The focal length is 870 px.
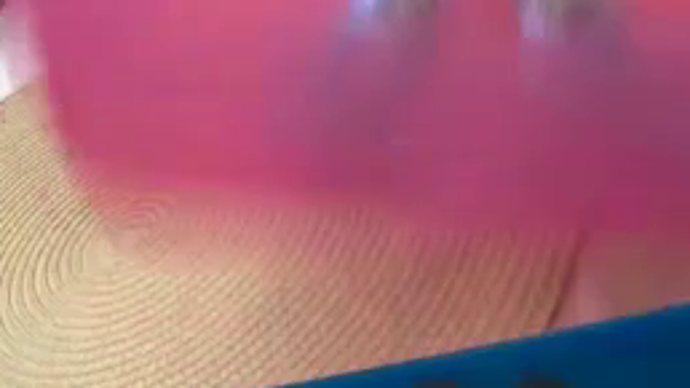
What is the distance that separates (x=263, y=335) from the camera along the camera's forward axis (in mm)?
285

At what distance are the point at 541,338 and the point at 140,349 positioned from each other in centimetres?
17.9

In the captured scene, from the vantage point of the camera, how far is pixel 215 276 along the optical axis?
1.038ft

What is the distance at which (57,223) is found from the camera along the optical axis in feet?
1.254

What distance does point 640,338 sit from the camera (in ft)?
0.545

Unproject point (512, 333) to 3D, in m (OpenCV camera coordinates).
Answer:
(0.049, 0.041, 0.249)

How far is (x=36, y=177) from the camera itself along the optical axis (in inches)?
16.47

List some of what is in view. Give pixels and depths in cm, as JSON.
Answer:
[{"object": "round woven straw mat", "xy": [46, 335], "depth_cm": 33.0}]

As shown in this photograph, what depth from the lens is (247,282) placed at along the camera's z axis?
0.307 m

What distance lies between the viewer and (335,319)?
0.278 metres

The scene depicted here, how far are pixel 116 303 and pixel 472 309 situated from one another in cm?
14.2

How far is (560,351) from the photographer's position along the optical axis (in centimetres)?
16.8

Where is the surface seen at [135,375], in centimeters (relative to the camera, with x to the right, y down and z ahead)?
(-7.1, 6.2, 29.5)
